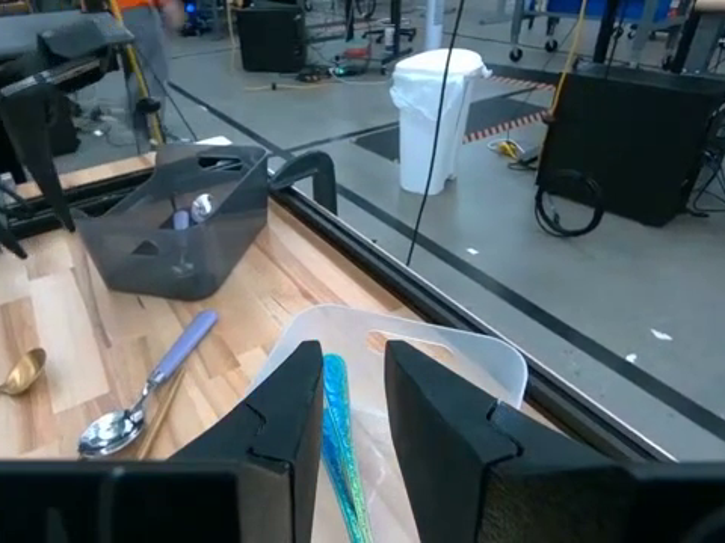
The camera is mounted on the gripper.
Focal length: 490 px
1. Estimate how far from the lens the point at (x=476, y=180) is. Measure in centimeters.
About 257.6cm
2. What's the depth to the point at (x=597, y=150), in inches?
About 83.5in
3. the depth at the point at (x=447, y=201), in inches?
About 94.0in
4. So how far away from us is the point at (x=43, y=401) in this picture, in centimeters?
About 34.8cm
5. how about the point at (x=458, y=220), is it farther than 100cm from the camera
Yes
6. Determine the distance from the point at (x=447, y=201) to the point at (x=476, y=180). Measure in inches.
About 11.4in
